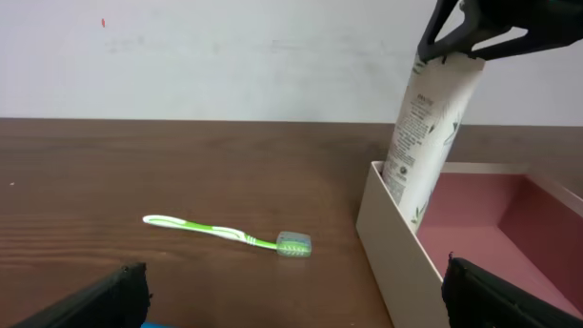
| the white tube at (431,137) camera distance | 0.251 m |
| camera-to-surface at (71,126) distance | 0.538 m |
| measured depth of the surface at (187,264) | 0.304 m |
